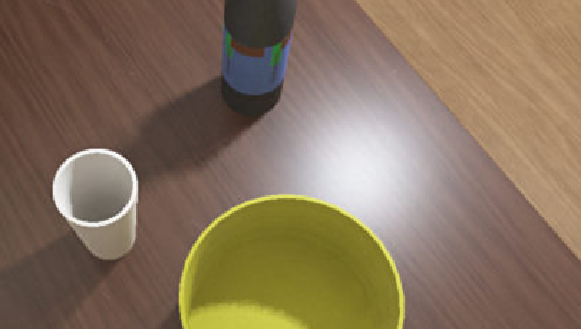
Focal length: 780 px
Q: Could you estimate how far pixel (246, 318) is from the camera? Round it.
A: 67 centimetres
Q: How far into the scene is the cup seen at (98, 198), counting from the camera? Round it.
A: 67 centimetres
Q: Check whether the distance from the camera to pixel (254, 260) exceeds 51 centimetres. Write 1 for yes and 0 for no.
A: 1
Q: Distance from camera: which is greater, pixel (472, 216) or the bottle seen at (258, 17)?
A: Pixel (472, 216)
